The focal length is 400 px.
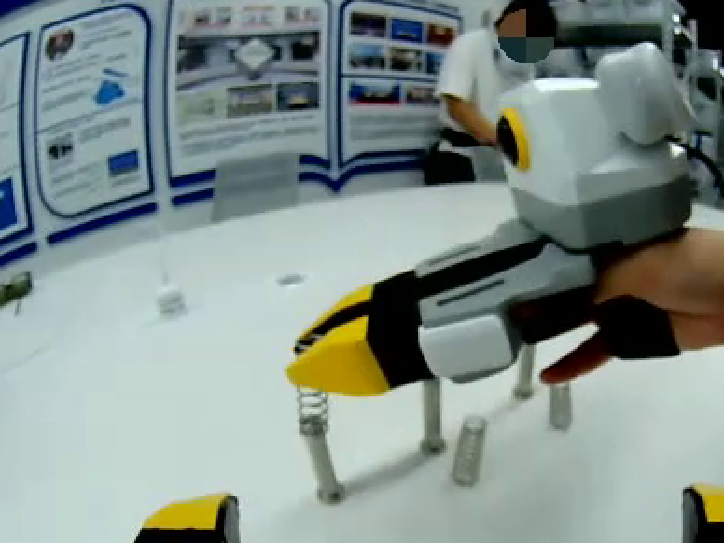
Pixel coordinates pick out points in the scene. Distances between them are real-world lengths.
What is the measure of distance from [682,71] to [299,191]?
10.222ft

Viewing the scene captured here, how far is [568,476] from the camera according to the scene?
0.626 feet

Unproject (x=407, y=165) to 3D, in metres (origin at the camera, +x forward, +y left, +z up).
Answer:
(2.655, -0.293, 0.735)

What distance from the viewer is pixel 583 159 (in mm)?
113

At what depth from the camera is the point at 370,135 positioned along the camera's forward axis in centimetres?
245.2

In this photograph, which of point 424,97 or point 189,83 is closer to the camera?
point 189,83

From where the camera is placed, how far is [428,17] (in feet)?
7.690

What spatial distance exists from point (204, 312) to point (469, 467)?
385mm

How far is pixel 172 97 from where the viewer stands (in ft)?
5.893

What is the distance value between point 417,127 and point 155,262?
7.319 ft

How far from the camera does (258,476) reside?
22.5cm

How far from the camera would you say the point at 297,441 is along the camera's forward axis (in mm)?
255

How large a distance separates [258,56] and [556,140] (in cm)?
227.4

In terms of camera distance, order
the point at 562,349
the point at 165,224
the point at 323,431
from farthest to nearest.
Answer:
the point at 165,224, the point at 562,349, the point at 323,431

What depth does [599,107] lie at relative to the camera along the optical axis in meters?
0.113

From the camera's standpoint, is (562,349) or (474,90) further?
(474,90)

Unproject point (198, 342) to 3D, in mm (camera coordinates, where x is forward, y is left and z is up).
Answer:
(405, 182, -72)
